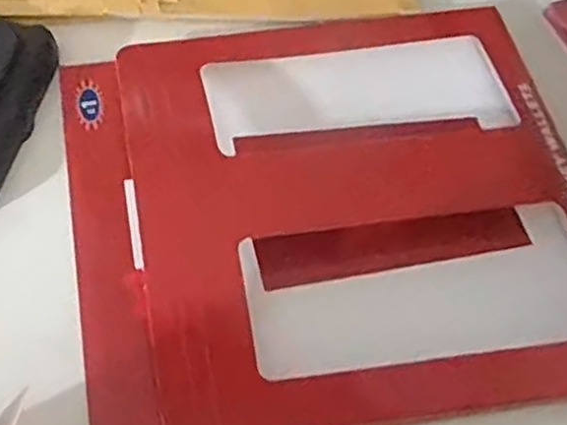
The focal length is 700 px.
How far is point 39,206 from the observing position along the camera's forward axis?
0.35 meters

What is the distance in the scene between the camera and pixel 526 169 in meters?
0.35

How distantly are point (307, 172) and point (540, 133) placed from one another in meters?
0.11

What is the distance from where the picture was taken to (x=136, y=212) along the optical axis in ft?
1.05

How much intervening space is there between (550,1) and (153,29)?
0.733 feet

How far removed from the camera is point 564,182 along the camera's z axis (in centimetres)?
35.2

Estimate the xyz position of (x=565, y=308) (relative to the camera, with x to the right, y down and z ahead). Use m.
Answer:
(0.114, 0.037, 0.330)

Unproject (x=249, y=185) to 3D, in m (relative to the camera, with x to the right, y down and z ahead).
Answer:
(-0.017, -0.013, 0.334)

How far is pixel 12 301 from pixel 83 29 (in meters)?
0.15

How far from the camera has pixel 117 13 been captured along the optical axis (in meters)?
0.37

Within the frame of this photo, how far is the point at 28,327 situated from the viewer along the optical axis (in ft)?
1.05

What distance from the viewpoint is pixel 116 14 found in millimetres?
365

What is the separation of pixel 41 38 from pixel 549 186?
0.25m

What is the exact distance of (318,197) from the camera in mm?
338

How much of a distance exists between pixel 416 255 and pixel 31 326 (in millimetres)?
181

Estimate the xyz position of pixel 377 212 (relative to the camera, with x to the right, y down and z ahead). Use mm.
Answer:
(41, -2, 339)

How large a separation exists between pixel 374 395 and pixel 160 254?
4.10 inches

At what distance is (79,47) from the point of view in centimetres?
35.6
